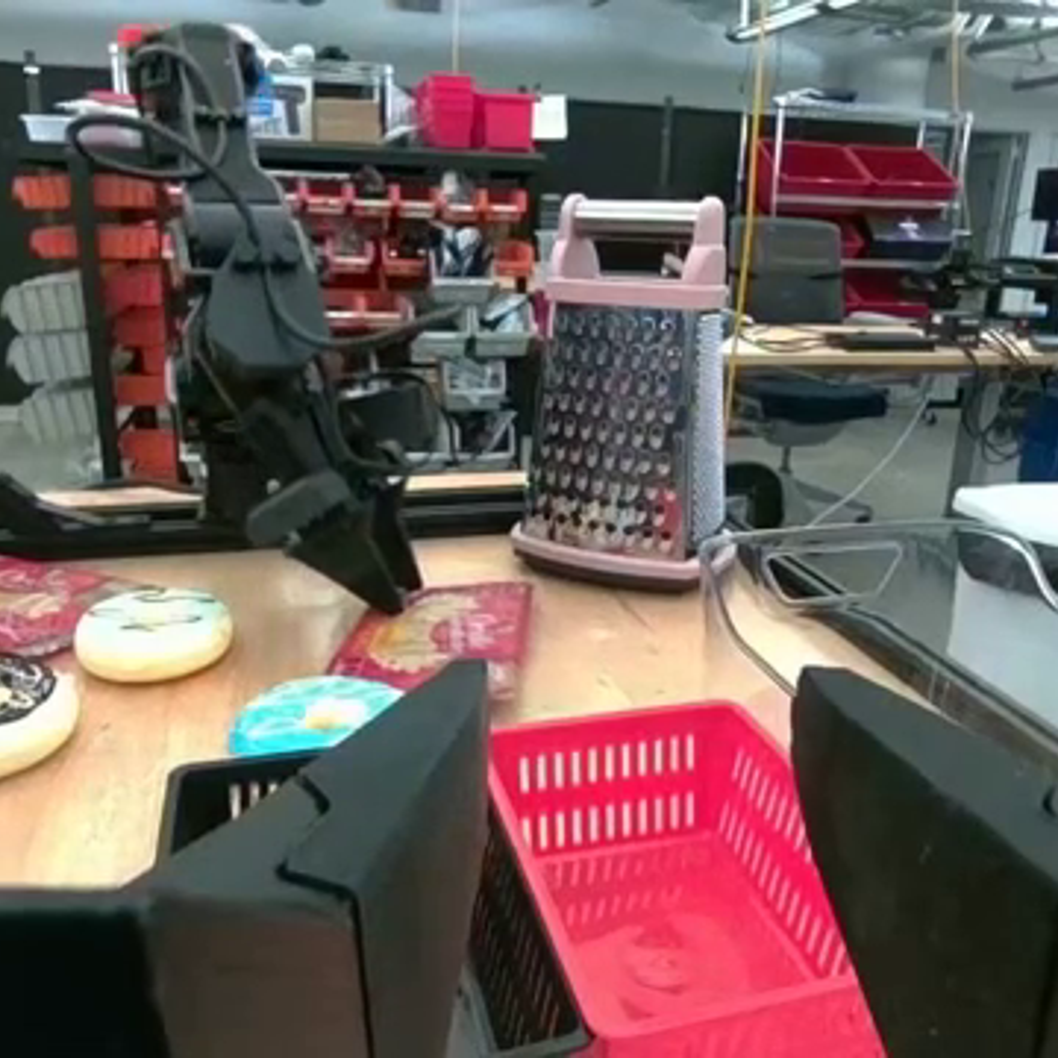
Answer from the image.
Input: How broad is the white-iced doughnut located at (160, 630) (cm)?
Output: Approximately 8.1 cm.
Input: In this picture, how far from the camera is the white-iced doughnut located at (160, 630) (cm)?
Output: Approximately 51.5 cm.
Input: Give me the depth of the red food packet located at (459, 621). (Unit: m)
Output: Approximately 0.593 m.
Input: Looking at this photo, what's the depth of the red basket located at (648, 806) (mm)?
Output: Approximately 385 mm.
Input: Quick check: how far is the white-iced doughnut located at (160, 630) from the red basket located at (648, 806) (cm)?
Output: Approximately 28.8 cm.
